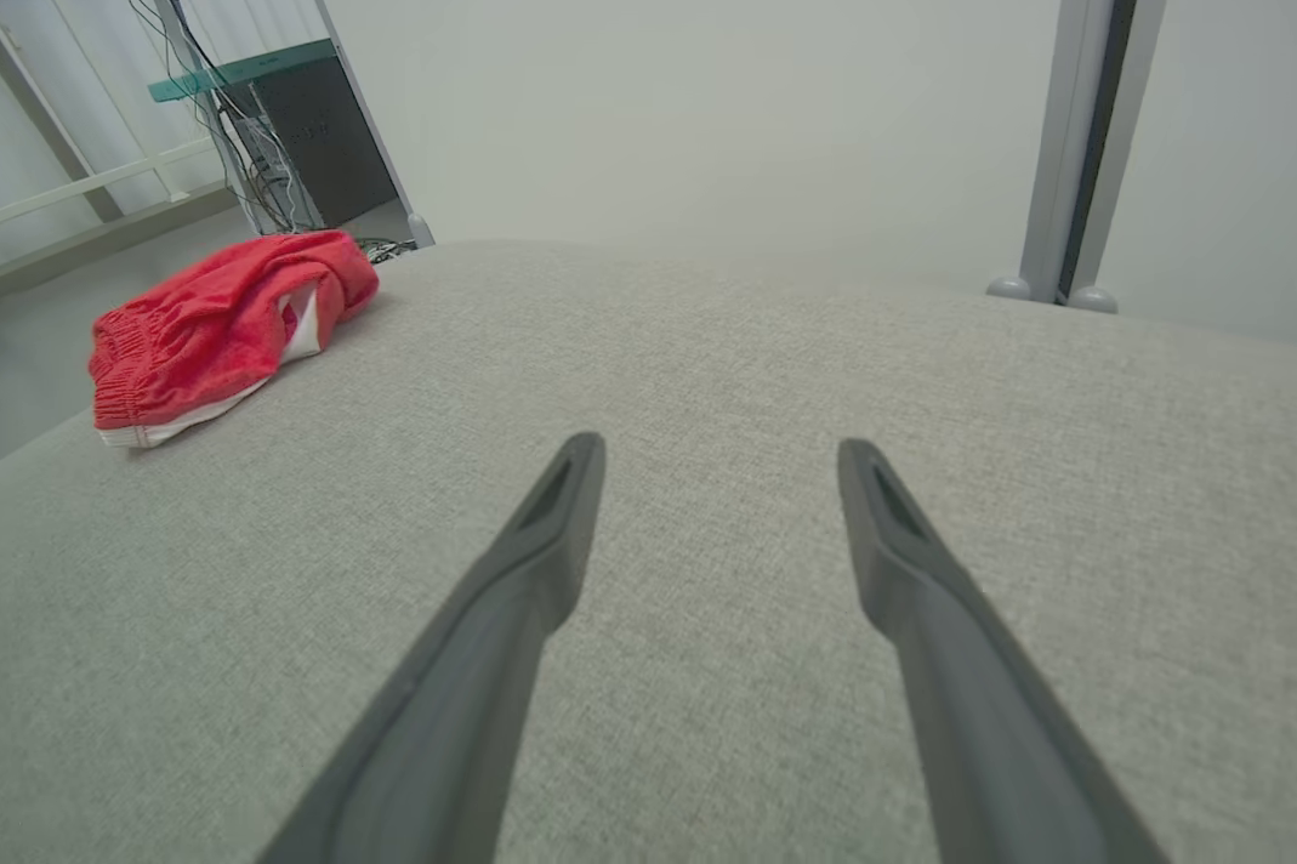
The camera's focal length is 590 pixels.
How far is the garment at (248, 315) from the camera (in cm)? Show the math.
Actual size ≈ 15.6 cm
Endpoints: (92, 403), (364, 252)
Apparent size = √((364 - 92)² + (403 - 252)²) = 311 px
Depth = focal length · actual size / apparent size = 590 · 15.6 / 311 = 29.6 cm
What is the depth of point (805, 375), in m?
0.256
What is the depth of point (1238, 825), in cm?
11.1
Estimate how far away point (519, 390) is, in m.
0.276
